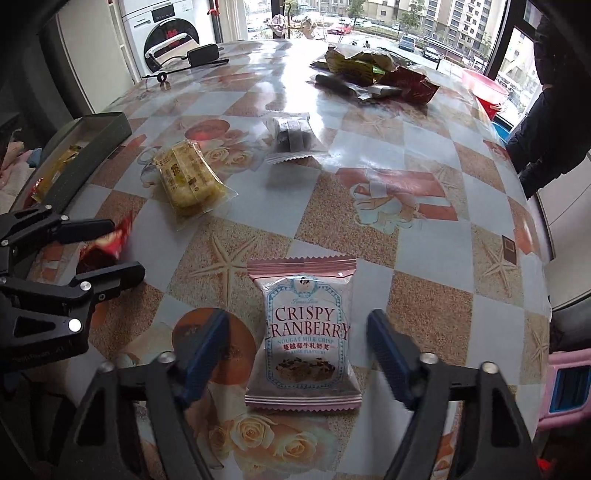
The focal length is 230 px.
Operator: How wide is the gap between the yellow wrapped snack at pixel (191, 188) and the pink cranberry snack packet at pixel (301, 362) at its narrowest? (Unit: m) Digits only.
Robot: 0.054
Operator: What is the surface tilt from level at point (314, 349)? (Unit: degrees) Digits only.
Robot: 6
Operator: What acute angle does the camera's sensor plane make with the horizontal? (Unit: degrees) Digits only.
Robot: 29
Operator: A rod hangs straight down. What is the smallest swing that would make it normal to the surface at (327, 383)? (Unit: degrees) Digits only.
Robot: 33
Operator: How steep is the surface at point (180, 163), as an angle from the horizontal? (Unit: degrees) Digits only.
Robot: 3
